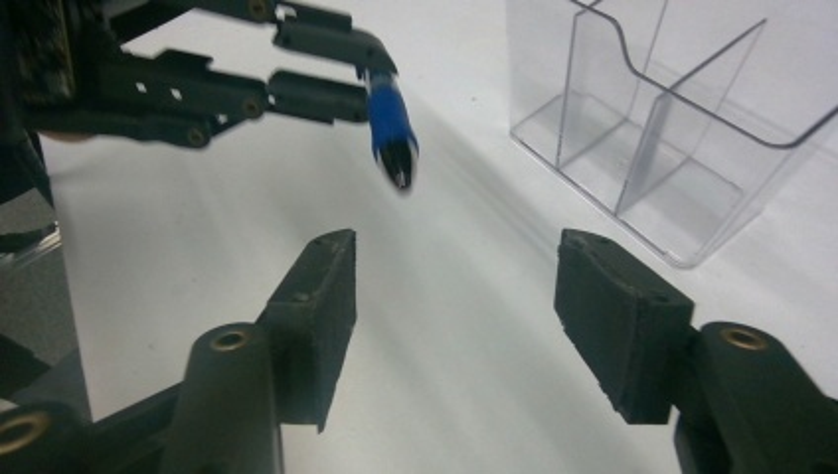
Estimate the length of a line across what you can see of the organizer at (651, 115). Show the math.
Actual size ~ 14.2 cm
Edge pixels: (512, 133), (829, 133)
Size in the image = 829 - 512 = 317 px
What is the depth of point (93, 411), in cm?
22.5
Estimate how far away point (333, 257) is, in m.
0.086
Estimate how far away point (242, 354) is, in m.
0.062
